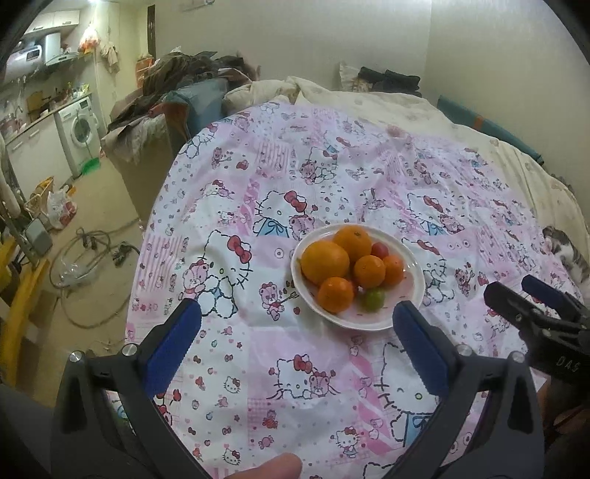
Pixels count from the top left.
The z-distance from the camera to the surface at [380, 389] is 207 mm.
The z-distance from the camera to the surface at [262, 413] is 174 mm.
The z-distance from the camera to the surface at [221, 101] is 690 mm.
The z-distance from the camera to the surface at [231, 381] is 194 mm.
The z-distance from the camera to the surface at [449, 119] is 981 mm.
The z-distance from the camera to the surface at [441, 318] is 260 mm.
